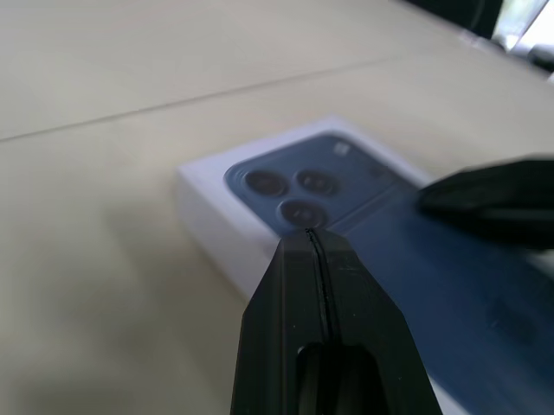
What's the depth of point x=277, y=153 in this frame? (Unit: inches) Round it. It's about 6 in away.
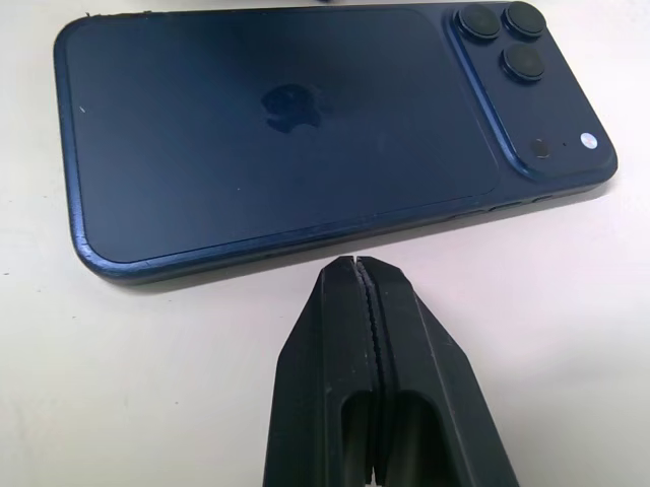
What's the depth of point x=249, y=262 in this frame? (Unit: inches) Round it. It's about 4 in away.
